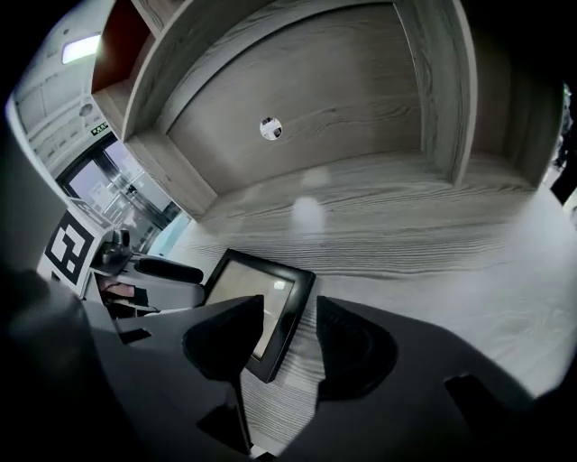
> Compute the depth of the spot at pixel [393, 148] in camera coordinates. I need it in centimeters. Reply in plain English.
Its depth is about 21.1 centimeters.
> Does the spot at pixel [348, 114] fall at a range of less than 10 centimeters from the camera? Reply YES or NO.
NO.
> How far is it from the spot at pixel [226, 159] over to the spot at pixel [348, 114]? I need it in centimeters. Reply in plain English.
The distance is about 32.1 centimeters.
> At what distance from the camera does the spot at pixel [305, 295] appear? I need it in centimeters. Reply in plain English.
12.2 centimeters from the camera.
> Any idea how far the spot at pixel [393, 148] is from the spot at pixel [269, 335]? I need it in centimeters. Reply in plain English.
About 36.6 centimeters.
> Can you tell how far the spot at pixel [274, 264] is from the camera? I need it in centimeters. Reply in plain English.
It's roughly 15.7 centimeters from the lens.
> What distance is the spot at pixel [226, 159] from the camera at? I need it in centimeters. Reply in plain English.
Estimated at 34.0 centimeters.
